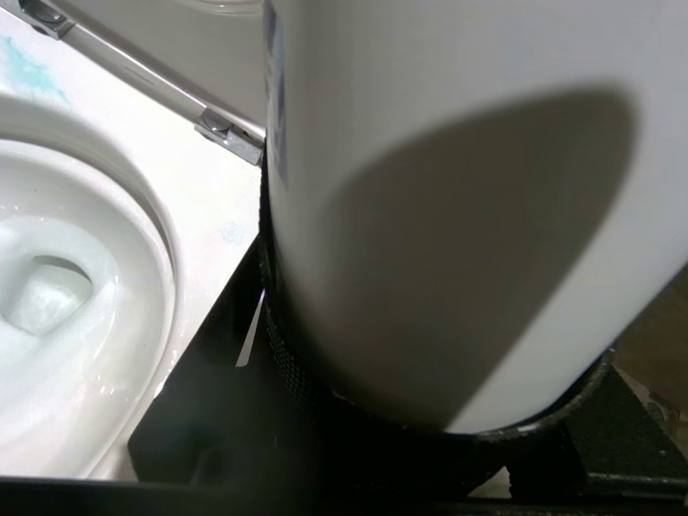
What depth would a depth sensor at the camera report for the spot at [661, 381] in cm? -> 97.3 centimeters
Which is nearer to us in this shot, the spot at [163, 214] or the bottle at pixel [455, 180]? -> the bottle at pixel [455, 180]
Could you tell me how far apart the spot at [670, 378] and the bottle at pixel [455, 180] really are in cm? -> 114.9 centimeters
